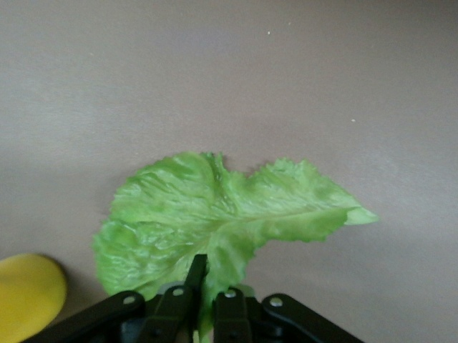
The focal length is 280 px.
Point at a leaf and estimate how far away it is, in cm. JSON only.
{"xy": [183, 207], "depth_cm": 16.1}
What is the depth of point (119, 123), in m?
0.179
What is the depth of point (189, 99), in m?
0.182
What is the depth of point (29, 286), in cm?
14.8
